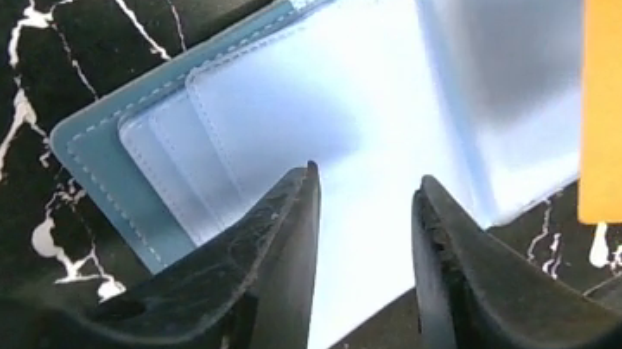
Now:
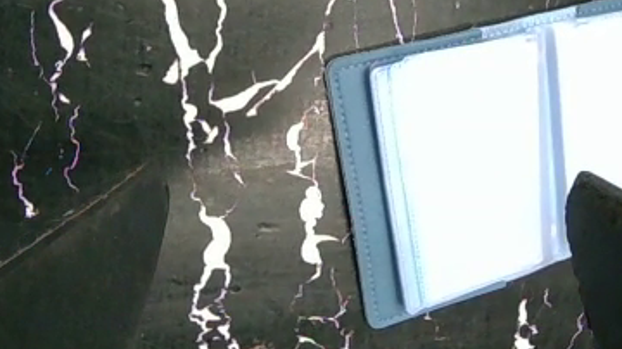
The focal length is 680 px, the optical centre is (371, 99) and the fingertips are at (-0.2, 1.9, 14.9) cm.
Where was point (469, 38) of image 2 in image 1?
[275, 20]
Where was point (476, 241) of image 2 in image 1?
[366, 263]
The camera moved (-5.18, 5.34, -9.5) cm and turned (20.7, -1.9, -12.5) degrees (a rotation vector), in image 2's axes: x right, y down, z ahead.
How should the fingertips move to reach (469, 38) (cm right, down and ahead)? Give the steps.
In image 1: (275, 20)
Lens distortion: small
Corrected for the turn = (275, 20) rotated by (-20.7, 1.9, 12.5) degrees = (289, 250)
Parallax in y = 250 − 38 = 212 px
Pixels from centre = 250 − 99 = 151 px
Depth = (focal length × move down − pixels from centre × move ahead) ÷ parallax = (680 × 5.34 − 151 × (-9.5)) ÷ 212 = (3631.2 − (-1434.5)) ÷ 212 = 5065.7 ÷ 212 = 23.9 cm
Right of the camera = (x − centre x) × depth ÷ focal length = (469 − 371) × 23.9 ÷ 680 = 3.4 cm
Down from the camera = (y − centre y) × depth ÷ focal length = (38 − 99) × 23.9 ÷ 680 = -2.1 cm
From the fingertips = (right, down, depth) − fingertips = (3.4, -2.1, 23.9) − (-0.2, 1.9, 14.9) = (3.6, -4.0, 9.0) cm
Between the fingers? no
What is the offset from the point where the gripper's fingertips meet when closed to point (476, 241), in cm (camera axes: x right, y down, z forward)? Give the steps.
In image 1: (366, 263)
Lens distortion: small
Corrected for the turn = (366, 263) rotated by (-20.7, 1.9, 12.5) degrees = (318, 556)
Parallax in y = 556 − 241 = 315 px
Pixels from centre = 556 − 99 = 457 px
Depth = (focal length × move down − pixels from centre × move ahead) ÷ parallax = (680 × 5.34 − 457 × (-9.5)) ÷ 315 = (3631.2 − (-4341.5)) ÷ 315 = 7972.7 ÷ 315 = 25.3 cm
Right of the camera = (x − centre x) × depth ÷ focal length = (476 − 371) × 25.3 ÷ 680 = 3.9 cm
Down from the camera = (y − centre y) × depth ÷ focal length = (241 − 99) × 25.3 ÷ 680 = 5.3 cm
From the fingertips = (right, down, depth) − fingertips = (3.9, 5.3, 25.3) − (-0.2, 1.9, 14.9) = (4.1, 3.4, 10.4) cm
Between the fingers? no
